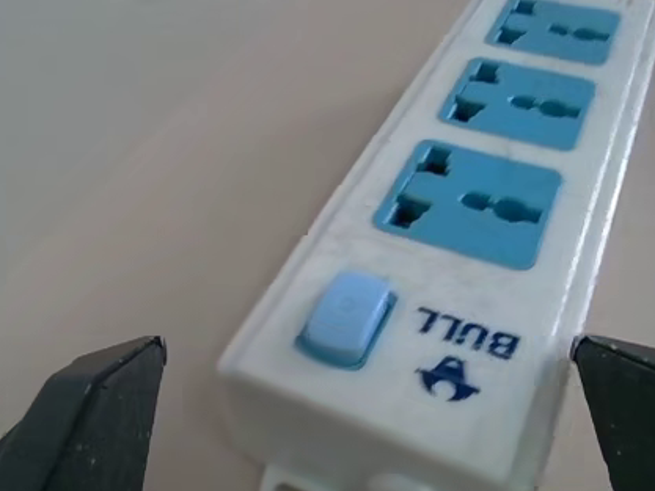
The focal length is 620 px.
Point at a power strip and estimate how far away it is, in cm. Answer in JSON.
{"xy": [396, 366], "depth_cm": 10.6}
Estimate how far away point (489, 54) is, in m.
0.165
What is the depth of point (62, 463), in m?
0.065
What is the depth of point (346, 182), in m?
0.138
